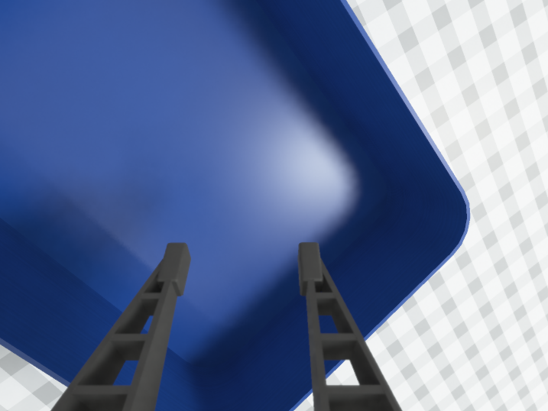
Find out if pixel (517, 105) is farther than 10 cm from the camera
Yes

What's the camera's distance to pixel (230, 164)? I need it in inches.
7.8

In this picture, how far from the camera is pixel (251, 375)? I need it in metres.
0.198

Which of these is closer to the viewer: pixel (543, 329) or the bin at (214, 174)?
bin at (214, 174)

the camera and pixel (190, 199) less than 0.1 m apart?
No

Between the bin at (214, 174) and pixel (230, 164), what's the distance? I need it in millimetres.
11

